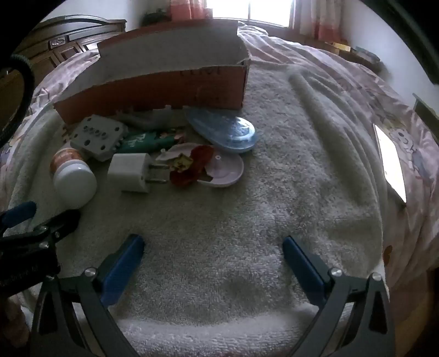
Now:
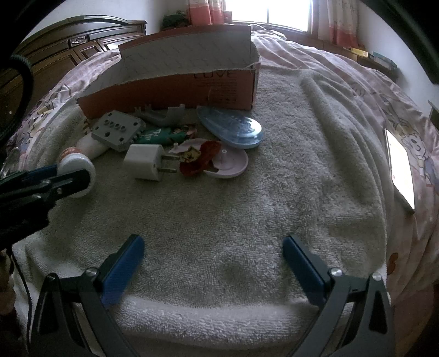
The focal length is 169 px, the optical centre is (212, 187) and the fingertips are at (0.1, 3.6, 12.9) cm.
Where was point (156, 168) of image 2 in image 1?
[144, 180]
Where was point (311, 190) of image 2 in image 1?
[310, 195]
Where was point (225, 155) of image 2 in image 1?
[219, 162]
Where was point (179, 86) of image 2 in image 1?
[164, 85]
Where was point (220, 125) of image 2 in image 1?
[211, 128]
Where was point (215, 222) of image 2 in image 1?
[214, 236]
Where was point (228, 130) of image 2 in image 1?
[220, 133]
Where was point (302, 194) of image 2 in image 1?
[302, 199]
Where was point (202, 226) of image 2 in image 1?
[200, 241]
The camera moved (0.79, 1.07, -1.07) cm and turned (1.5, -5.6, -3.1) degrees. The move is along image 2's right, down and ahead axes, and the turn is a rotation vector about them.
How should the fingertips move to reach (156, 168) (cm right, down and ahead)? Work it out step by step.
Same point in image 1: (144, 180)
Lens distortion: small
Corrected for the turn = (144, 180) rotated by (-1.5, 5.6, 3.1) degrees = (163, 181)
Disparity in y = 181 - 168 = 13 px
Pixels from centre = 181 - 187 = -6 px
Depth = (focal length * move down - pixels from centre * move ahead) / disparity = (169 * 1.07 - (-6) * (-1.07)) / 13 = (180.83 - 6.42) / 13 = 174.41 / 13 = 13.4 cm
Right of the camera ~ -4.7 cm
Down from the camera ~ -1.6 cm
From the fingertips = (right, down, depth) - fingertips = (-4.7, -1.6, 13.4) - (0.1, 3.6, 12.9) = (-4.8, -5.2, 0.5) cm
Between the fingers? no
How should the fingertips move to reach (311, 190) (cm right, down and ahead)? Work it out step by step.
Same point in image 1: (310, 195)
Lens distortion: noticeable, but triangulation still works here
Corrected for the turn = (310, 195) rotated by (-1.5, 5.6, 3.1) degrees = (333, 206)
Disparity in x = 333 - 311 = 22 px
Pixels from centre = 333 - 212 = 121 px
Depth = (focal length * move right - pixels from centre * move ahead) / disparity = (169 * 0.79 - 121 * (-1.07)) / 22 = (133.51 - (-129.47)) / 22 = 262.98 / 22 = 12.0 cm
Right of the camera ~ 8.1 cm
Down from the camera ~ 0.2 cm
From the fingertips = (right, down, depth) - fingertips = (8.1, 0.2, 12.0) - (0.1, 3.6, 12.9) = (8.0, -3.4, -0.9) cm
Between the fingers? no
